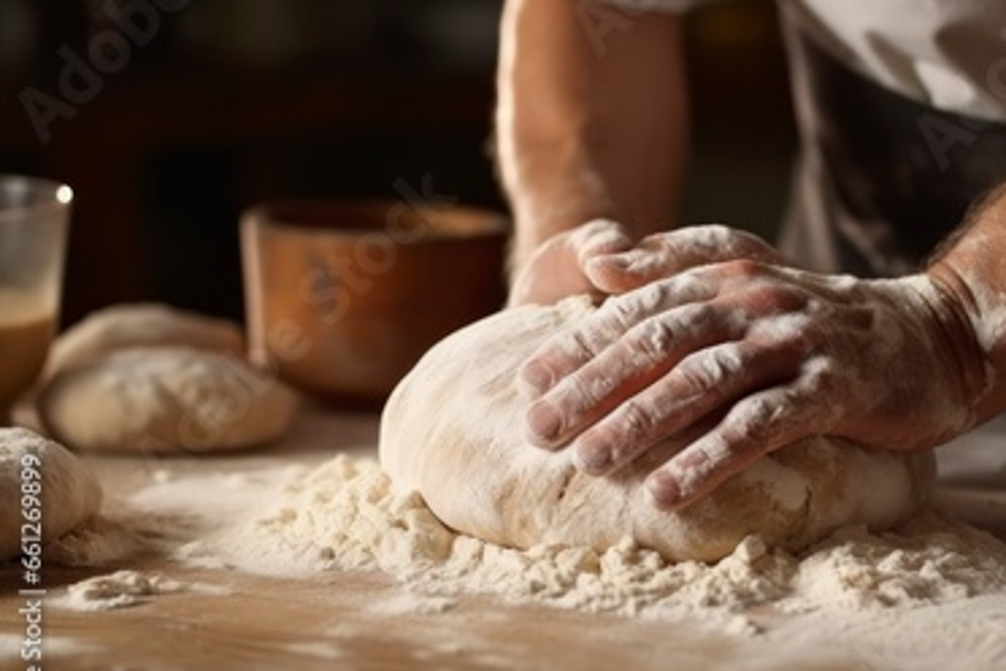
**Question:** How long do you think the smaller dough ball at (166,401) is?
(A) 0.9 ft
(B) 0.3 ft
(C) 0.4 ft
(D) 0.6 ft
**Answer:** C

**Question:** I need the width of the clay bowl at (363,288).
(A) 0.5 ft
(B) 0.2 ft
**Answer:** A

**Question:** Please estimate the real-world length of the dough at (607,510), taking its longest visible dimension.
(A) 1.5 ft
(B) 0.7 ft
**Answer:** B

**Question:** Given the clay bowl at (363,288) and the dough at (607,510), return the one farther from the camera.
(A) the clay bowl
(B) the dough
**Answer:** A

